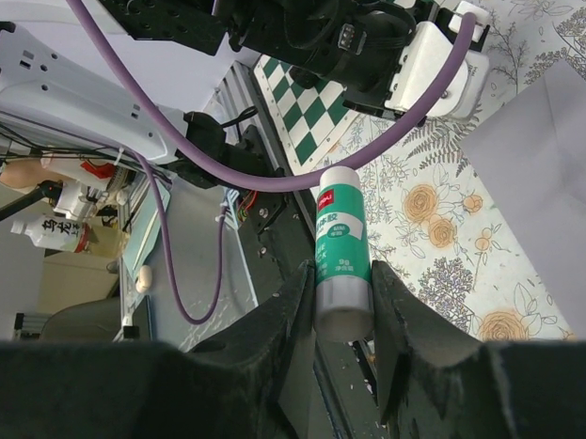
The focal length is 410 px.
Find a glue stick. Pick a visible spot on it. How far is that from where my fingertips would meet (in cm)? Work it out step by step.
Where the fingertips would meet: at (345, 268), depth ≈ 14.9 cm
Glue stick: at (344, 307), depth ≈ 11.9 cm
Forward = object depth - fingertip depth = 11.9 - 14.9 = -3.0 cm
Right of the fingertips ≈ 0.0 cm
Down from the fingertips ≈ 0.8 cm
Straight-line distance = √(forward² + right² + down²) = √((-3.0)² + 0.0² + 0.8²) = 3.1 cm
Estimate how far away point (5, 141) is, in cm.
73.2
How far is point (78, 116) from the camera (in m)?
0.430
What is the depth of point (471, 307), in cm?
34.3
